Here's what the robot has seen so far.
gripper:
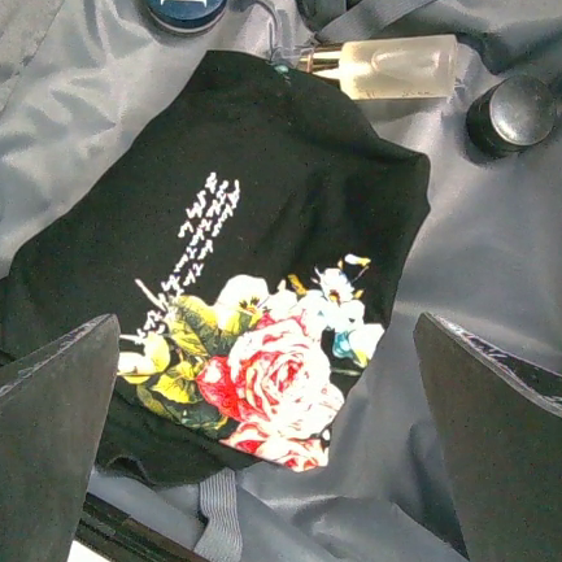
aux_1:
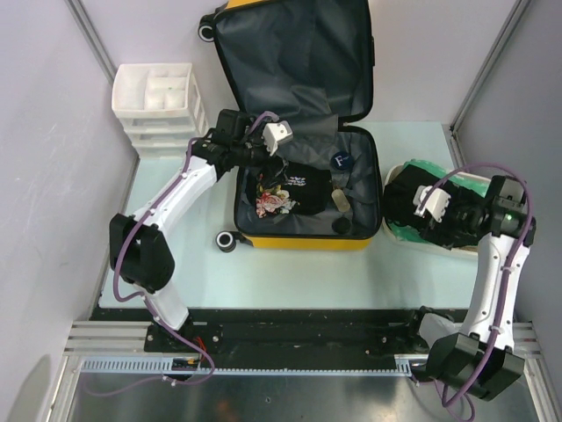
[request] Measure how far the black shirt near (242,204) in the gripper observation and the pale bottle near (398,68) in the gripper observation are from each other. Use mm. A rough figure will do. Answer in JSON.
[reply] {"answer_mm": 131}
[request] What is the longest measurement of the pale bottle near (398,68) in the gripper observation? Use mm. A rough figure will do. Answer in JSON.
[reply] {"answer_mm": 91}
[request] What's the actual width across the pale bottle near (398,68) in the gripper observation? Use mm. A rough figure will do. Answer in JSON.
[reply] {"answer_mm": 37}
